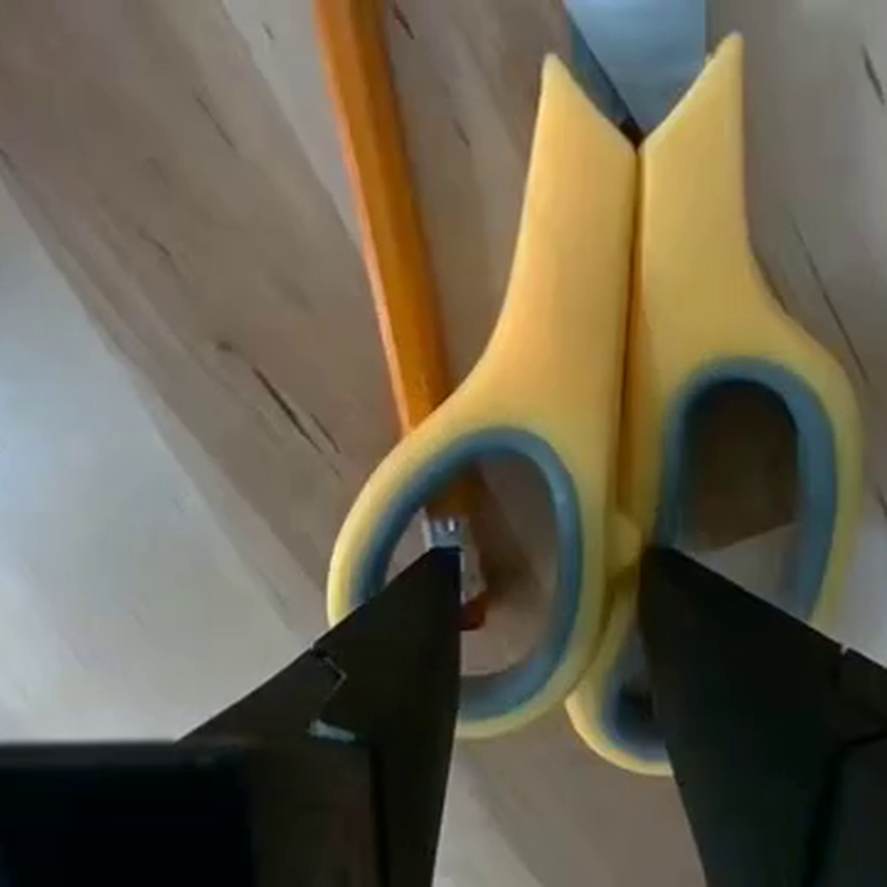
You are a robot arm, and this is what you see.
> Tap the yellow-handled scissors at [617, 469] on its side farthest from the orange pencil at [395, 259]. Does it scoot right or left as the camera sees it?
left
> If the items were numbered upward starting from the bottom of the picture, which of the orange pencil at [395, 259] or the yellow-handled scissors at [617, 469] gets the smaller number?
the yellow-handled scissors
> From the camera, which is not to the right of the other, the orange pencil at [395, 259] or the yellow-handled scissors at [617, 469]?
the orange pencil
